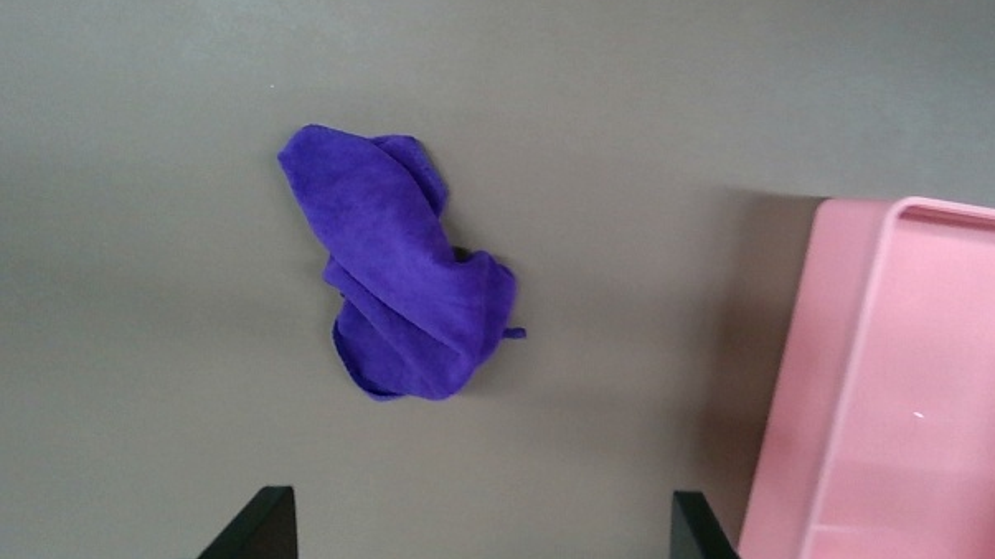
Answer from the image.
To be in the horizontal centre of the wrist-camera image, the pink bin located at x=903, y=490 would need to be nudged to the left.
Left/right direction to push the pink bin located at x=903, y=490 to the cloth located at x=423, y=317: left.
The way the pink bin located at x=903, y=490 must go, vertically in the frame, to land at the cloth located at x=423, y=317 is up.
